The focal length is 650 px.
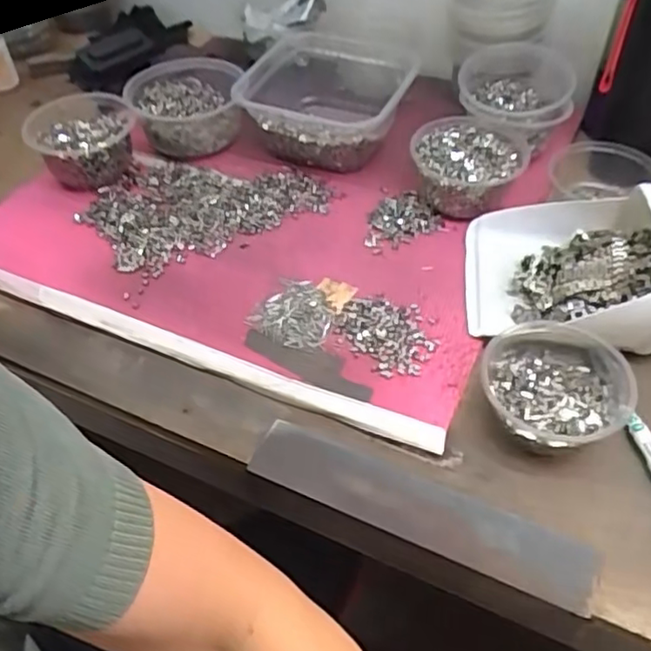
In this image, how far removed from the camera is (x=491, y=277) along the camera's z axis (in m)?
0.590

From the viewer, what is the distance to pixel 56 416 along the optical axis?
0.957ft

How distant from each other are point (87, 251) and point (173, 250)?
0.090m

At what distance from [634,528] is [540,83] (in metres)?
0.466

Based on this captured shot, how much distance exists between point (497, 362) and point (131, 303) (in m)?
0.326

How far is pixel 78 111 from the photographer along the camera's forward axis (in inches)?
27.97

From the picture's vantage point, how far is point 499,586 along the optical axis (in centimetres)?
42.7

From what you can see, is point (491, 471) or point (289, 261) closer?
point (491, 471)

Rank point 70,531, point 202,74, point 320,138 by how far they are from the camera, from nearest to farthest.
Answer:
point 70,531, point 320,138, point 202,74

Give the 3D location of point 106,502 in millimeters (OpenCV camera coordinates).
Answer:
(-96, 78, 286)

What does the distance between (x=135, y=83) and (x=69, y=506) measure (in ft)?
1.957

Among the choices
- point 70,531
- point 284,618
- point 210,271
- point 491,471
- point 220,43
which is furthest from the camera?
point 220,43

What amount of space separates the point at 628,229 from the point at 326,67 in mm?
416

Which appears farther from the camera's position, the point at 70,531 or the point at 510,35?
the point at 510,35

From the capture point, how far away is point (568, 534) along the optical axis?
441 mm

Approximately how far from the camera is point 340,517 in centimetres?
46.7

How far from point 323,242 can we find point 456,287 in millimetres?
137

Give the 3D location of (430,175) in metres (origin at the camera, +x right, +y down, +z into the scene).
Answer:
(0.102, -0.146, 0.636)

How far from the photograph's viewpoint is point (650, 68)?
635 millimetres

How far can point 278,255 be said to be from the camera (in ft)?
2.060

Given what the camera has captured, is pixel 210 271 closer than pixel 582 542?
No

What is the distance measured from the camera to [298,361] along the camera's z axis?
0.541 metres

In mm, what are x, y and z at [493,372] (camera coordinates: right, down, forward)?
(131, 37, 507)
